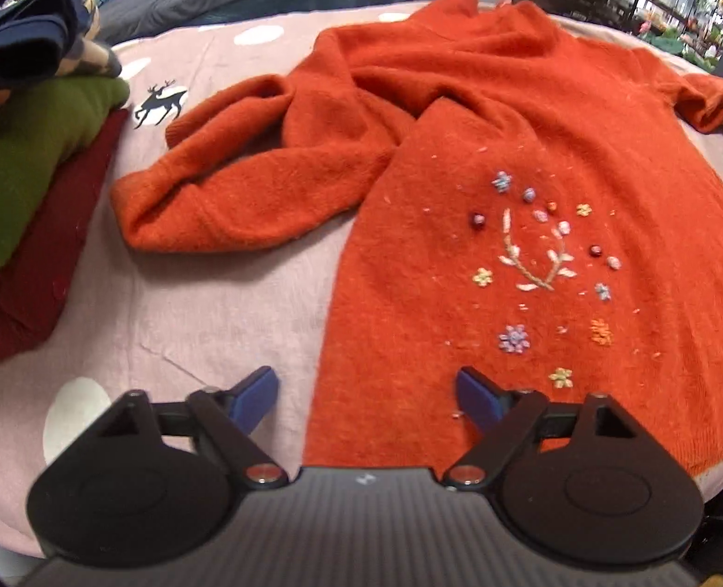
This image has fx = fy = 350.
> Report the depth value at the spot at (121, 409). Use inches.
About 2.9 inches from the camera.
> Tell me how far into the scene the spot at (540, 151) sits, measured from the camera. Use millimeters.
171 millimeters.
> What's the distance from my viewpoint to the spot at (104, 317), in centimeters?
Its depth is about 15.4 centimeters.
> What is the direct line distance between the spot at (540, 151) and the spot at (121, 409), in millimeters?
I get 228 millimeters.
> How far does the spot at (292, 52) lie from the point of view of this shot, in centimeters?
The spot at (292, 52) sits about 30.0 centimeters away.
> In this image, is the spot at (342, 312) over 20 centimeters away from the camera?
no
